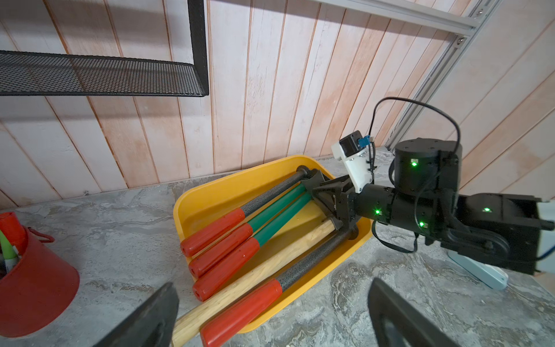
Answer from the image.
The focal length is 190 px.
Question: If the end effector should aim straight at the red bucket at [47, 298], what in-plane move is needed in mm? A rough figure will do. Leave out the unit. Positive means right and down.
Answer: (-293, 156)

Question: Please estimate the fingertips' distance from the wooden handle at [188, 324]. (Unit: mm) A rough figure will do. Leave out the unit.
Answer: 178

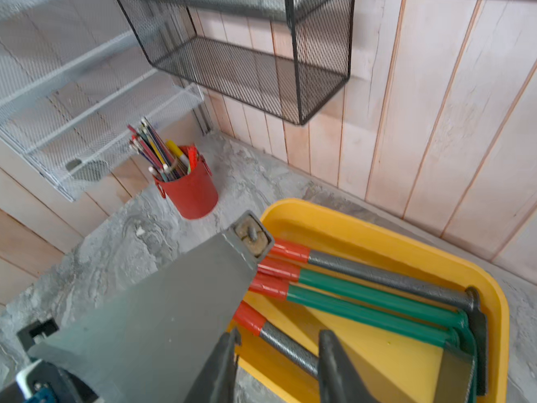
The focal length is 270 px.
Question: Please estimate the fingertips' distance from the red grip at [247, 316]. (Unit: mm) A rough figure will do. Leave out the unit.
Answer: 298

